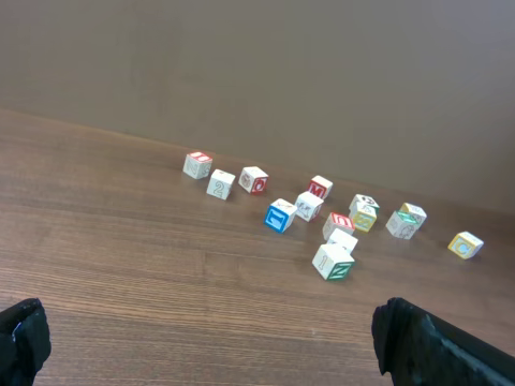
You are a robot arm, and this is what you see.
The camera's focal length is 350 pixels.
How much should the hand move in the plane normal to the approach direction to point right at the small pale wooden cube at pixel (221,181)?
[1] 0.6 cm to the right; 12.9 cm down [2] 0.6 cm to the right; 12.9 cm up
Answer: 1
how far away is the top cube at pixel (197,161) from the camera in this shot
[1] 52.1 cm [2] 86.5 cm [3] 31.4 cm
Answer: 1
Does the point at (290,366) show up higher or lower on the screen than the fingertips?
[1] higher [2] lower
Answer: 2
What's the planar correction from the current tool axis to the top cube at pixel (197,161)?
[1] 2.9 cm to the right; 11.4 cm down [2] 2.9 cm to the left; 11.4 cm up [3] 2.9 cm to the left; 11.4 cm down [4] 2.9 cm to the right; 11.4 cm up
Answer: 3
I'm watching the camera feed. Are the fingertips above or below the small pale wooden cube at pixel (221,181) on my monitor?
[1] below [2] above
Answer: 1
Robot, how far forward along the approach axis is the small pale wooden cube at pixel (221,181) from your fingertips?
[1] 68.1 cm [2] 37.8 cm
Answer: 2
